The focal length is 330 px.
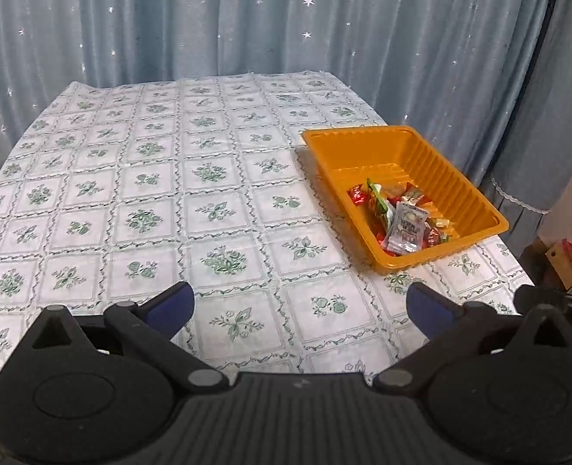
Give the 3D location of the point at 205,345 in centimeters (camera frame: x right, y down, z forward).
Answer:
(-8.1, 11.4, 30.7)

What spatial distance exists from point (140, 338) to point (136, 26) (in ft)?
3.05

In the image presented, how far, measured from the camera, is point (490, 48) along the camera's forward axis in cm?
95.2

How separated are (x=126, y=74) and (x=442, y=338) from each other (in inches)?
38.65

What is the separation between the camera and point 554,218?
3.978ft

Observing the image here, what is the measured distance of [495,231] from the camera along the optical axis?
0.35 meters

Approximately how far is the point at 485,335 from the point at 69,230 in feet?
1.57

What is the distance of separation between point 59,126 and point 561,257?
1.88 metres

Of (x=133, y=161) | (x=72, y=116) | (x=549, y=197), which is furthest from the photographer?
(x=549, y=197)

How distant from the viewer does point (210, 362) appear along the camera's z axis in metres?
0.30

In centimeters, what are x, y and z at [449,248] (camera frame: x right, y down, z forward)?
(18.3, 2.1, 33.3)

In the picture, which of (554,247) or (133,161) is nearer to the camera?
(133,161)

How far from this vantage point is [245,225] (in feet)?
1.41

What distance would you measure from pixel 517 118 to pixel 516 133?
0.07 meters

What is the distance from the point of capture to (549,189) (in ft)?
3.48

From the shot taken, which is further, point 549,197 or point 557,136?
point 549,197

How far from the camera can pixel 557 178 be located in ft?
3.30

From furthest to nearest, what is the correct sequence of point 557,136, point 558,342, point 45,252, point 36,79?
1. point 557,136
2. point 36,79
3. point 45,252
4. point 558,342

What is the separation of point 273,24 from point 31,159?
721 mm

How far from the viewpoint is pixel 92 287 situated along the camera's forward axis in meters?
0.33

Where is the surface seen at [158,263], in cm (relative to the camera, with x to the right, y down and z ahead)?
(-15.4, 3.9, 37.1)

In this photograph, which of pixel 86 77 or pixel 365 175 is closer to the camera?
pixel 365 175

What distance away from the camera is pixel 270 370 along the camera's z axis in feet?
0.97
